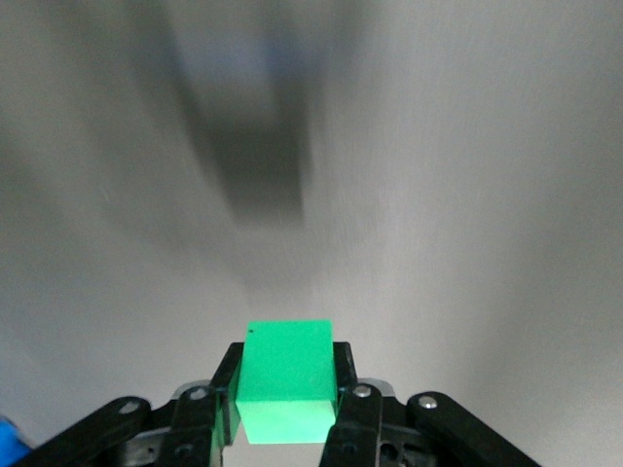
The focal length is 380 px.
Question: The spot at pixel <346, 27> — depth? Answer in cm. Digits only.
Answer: 14.0

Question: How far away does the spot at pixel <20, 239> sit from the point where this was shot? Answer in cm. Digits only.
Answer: 20.9

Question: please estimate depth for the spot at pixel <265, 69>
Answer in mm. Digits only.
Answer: 151

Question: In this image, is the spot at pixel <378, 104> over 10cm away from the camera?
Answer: yes

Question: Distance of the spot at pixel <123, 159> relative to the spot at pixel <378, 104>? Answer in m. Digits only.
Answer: 0.120

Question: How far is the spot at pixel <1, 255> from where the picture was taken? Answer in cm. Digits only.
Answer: 21.7

